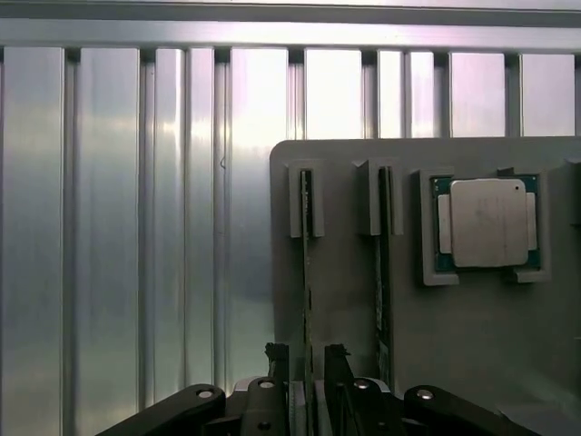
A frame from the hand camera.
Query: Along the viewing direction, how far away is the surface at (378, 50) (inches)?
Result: 8
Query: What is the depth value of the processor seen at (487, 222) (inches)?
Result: 7
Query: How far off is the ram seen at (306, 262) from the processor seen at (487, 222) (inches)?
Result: 4
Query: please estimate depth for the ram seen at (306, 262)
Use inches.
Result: 6
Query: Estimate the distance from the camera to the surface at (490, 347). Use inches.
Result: 7
